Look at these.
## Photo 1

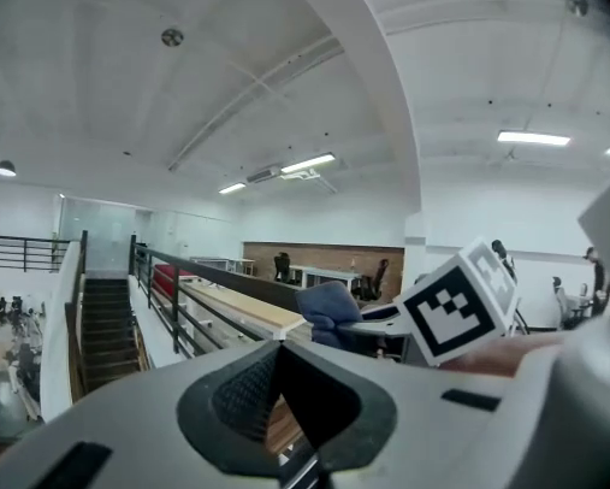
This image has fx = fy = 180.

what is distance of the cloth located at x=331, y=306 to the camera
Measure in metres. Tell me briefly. Estimated at 0.27 m.
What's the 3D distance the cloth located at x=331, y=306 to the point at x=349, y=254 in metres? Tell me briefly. 4.46 m or so.
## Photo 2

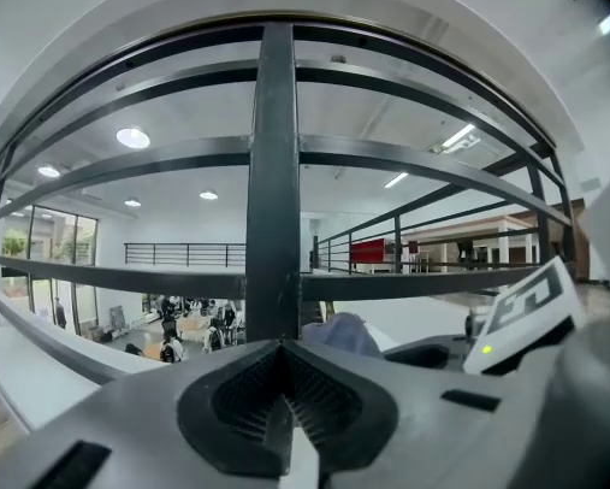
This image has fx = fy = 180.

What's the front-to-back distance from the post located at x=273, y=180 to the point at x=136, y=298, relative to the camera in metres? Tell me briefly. It's 6.10 m farther away.
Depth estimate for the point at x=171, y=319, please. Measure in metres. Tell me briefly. Roughly 4.98 m.
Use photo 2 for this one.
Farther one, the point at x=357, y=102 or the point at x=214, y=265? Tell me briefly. Probably the point at x=214, y=265.
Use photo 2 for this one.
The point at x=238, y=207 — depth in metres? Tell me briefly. That's 6.55 m.
